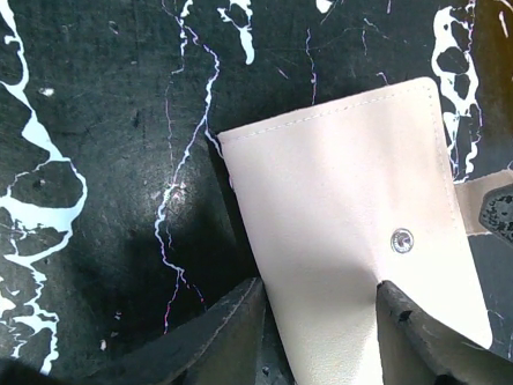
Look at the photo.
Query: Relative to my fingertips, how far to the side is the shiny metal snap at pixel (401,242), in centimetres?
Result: right by 2.8
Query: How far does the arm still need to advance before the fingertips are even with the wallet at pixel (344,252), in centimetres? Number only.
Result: 0.8
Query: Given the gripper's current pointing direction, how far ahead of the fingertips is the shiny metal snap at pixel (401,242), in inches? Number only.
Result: 0.6
